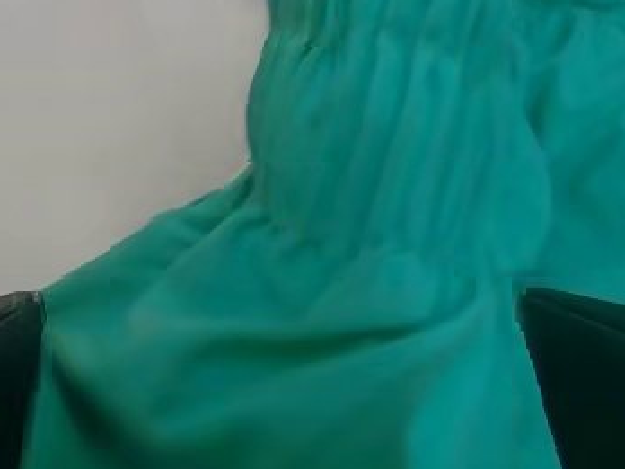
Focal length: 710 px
Question: depth of point (26, 331)
Measure in m. Roughly is fine.
Answer: 0.09 m

Question: depth of point (622, 0)
Measure in m. Roughly is fine.
Answer: 0.21 m

Question: depth of point (572, 390)
Measure in m. Roughly is fine.
Answer: 0.09 m

